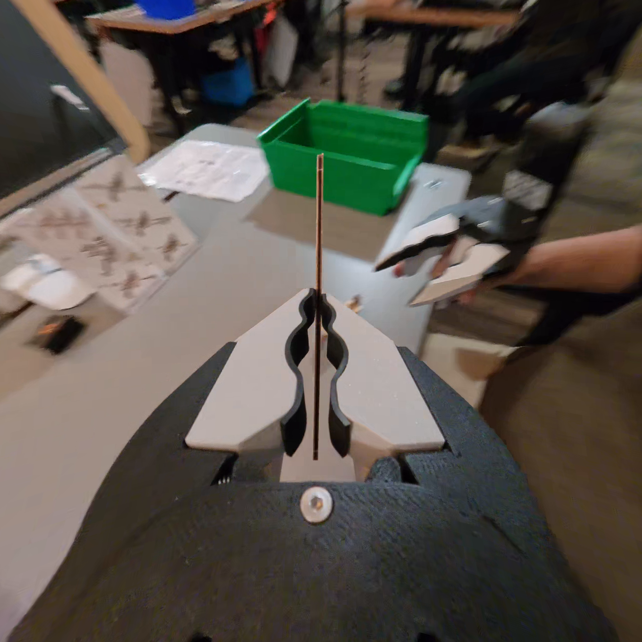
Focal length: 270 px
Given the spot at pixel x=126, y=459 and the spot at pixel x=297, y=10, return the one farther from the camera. The spot at pixel x=297, y=10.
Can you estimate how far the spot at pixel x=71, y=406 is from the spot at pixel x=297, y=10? About 3.734 m.
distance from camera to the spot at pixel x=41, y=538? About 0.267 m.
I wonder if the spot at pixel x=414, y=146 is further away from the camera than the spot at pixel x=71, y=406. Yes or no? Yes.
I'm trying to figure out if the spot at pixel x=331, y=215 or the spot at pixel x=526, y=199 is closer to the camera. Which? The spot at pixel x=526, y=199.
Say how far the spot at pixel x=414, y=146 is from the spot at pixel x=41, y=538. About 0.830 m.
